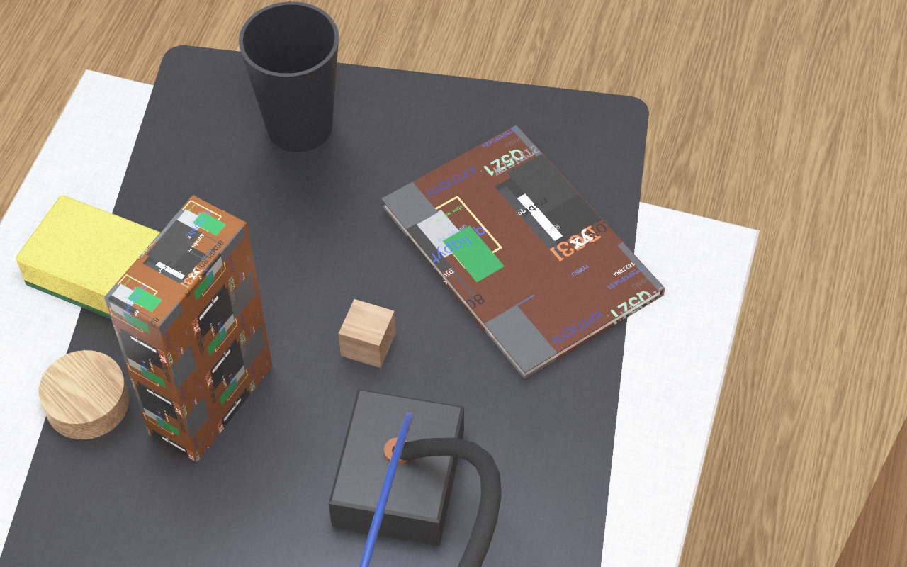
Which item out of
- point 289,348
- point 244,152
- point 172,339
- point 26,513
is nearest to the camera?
point 172,339

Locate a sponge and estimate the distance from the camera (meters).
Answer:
[81,253], 1.169 meters

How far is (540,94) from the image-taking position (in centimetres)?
129.6

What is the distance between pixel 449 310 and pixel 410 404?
0.360ft

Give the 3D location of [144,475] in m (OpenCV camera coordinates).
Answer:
(-0.210, 0.131, 1.111)

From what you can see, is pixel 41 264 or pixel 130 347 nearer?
pixel 130 347

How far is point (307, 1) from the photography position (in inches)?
94.98

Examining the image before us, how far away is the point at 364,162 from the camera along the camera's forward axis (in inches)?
49.55

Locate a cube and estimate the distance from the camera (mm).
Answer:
(367, 333), 1138 mm

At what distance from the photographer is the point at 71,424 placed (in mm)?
1109

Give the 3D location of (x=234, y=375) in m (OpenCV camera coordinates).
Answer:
(-0.148, 0.062, 1.105)

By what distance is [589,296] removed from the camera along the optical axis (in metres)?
1.178

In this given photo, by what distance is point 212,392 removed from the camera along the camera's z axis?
1084 millimetres

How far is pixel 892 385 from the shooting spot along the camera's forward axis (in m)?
2.054

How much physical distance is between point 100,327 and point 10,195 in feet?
3.632

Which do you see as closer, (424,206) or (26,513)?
(26,513)

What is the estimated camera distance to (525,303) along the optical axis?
117.5cm

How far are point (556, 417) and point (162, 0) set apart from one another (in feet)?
4.804

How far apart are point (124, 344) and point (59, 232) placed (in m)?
0.190
